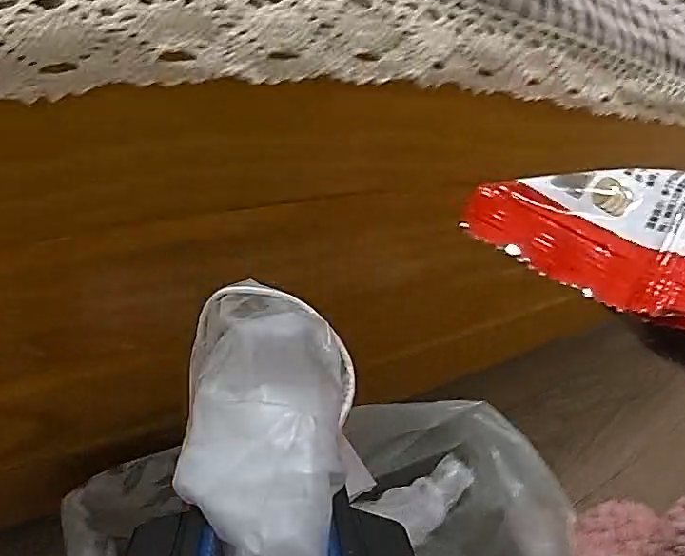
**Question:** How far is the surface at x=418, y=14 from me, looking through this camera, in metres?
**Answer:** 0.179 metres

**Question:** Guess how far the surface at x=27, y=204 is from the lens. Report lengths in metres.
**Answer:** 0.153 metres

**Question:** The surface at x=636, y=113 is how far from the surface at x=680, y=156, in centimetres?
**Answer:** 14.1 centimetres

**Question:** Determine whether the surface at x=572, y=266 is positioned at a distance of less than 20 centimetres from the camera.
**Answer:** Yes

